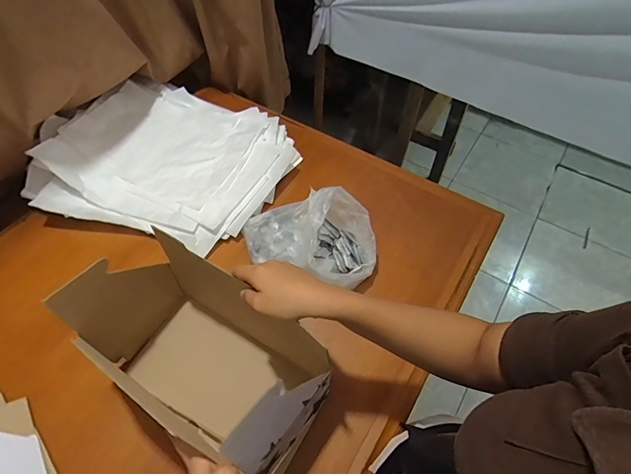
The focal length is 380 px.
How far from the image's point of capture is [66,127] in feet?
2.477

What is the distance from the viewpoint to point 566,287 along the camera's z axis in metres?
1.407

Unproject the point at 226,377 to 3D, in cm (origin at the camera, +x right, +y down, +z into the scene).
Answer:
(-13.2, 21.0, 56.6)

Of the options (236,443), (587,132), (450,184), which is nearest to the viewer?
(236,443)

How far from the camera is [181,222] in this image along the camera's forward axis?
69.2 cm

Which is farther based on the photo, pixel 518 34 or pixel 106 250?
pixel 518 34

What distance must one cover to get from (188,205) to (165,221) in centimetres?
4.9

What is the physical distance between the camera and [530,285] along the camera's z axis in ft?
4.673

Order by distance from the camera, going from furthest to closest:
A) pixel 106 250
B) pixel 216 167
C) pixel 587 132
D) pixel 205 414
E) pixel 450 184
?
pixel 450 184, pixel 587 132, pixel 216 167, pixel 106 250, pixel 205 414

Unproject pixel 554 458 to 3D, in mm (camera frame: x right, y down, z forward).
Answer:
(134, 124, 212)

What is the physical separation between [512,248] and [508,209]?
8.49 inches

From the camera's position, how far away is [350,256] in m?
0.655

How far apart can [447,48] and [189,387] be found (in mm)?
880

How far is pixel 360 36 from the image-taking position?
100.0cm

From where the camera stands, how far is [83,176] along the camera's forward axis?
0.728 meters

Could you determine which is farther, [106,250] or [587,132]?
[587,132]

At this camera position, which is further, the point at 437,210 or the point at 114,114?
the point at 114,114

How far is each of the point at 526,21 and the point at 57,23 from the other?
0.832 metres

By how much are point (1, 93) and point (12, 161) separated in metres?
0.135

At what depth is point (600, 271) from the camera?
4.771 ft

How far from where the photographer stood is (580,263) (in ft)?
4.779

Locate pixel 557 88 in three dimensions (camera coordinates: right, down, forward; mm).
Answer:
(528, -324, 828)

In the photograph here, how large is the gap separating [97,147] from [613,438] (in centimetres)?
87.7
